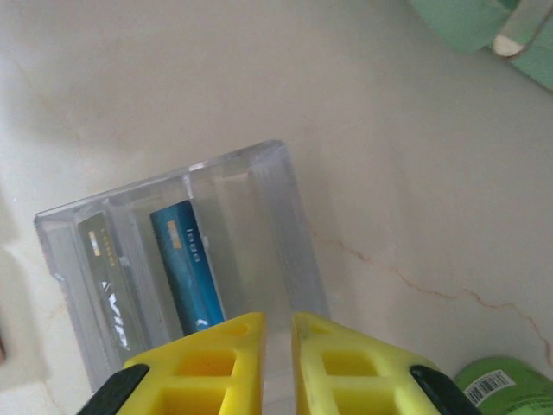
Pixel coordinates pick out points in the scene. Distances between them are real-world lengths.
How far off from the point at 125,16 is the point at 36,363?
0.187 meters

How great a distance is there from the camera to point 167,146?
0.167m

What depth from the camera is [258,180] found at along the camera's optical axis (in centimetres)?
16.3

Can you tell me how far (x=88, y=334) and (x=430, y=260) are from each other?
17.8 centimetres

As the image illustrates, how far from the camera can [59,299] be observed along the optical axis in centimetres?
17.8

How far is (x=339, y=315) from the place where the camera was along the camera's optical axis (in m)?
0.165

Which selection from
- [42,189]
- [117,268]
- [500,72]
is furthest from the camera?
[42,189]

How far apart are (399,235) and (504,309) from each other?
0.197ft

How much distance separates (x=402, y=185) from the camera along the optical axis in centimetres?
15.8

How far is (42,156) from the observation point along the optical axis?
0.567ft

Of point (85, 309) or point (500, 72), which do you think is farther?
point (85, 309)

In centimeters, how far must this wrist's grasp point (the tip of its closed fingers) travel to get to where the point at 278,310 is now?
7.5

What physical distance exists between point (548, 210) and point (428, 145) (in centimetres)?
6.2

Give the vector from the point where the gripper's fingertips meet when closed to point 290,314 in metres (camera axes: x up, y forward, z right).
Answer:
(-0.019, 0.073, 0.006)

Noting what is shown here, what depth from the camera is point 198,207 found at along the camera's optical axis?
16.6 cm

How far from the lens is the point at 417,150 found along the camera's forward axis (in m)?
0.156

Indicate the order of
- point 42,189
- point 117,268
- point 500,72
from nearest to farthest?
point 117,268
point 500,72
point 42,189

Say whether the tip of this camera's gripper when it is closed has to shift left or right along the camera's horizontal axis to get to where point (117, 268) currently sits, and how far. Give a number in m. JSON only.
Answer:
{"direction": "left", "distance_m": 0.062}

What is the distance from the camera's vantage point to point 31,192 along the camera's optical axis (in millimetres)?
175

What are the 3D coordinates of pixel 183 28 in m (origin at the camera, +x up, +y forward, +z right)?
(0.086, 0.162, -0.044)

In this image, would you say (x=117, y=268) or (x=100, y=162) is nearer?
(x=117, y=268)

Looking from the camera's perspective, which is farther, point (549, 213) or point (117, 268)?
point (549, 213)

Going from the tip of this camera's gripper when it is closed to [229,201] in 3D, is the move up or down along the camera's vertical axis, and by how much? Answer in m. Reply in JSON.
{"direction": "up", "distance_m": 0.037}

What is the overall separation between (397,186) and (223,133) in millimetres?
86

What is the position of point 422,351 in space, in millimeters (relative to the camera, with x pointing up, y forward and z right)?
(-70, 163, 72)

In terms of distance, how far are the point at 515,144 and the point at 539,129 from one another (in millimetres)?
12

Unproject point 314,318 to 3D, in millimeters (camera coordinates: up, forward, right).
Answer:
(-28, 85, 10)
